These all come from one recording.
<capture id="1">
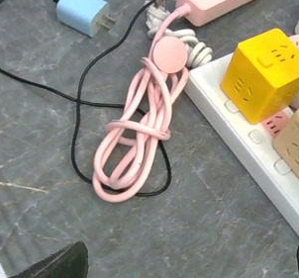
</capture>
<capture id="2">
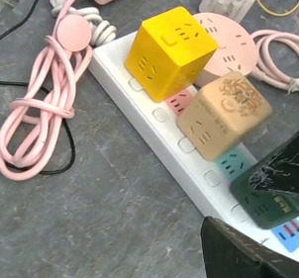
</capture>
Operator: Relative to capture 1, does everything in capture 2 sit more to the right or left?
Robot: left
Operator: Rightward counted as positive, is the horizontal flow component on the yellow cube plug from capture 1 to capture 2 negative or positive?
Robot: negative
